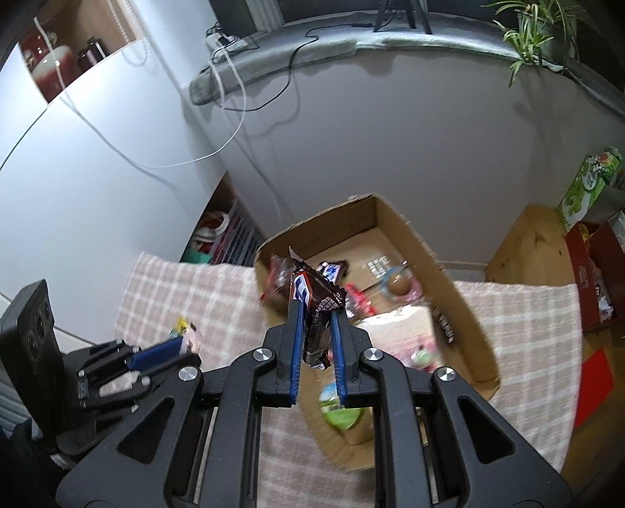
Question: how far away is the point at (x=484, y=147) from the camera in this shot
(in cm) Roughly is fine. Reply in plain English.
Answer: The point at (x=484, y=147) sits 44 centimeters from the camera.

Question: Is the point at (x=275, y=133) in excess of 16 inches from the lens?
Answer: yes

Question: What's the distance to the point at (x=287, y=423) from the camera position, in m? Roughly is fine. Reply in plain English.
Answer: The z-distance from the camera to the point at (x=287, y=423) is 0.22 meters.

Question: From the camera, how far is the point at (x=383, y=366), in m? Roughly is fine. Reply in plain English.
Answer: The distance between the lens and the point at (x=383, y=366) is 0.07 meters.

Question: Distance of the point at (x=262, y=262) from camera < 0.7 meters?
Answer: yes

